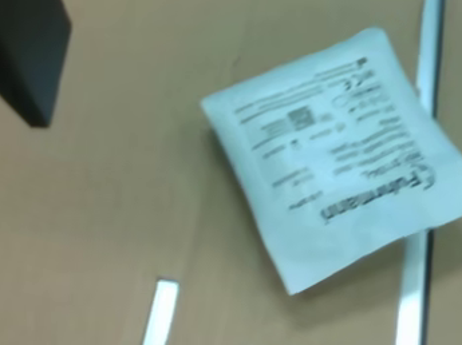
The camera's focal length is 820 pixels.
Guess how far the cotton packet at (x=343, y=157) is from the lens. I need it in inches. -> 11.1
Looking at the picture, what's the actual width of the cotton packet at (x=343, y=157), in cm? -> 7.0
